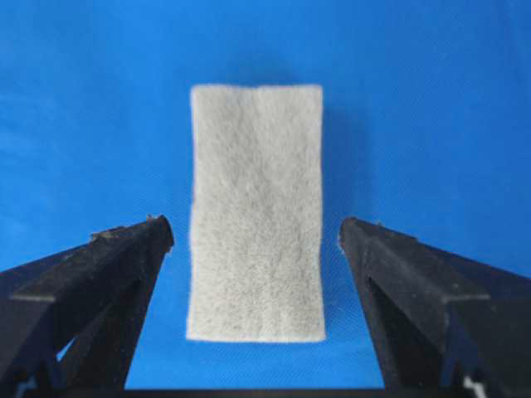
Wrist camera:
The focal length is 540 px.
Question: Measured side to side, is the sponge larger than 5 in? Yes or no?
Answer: No

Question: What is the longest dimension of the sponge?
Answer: Roughly 4.5 in

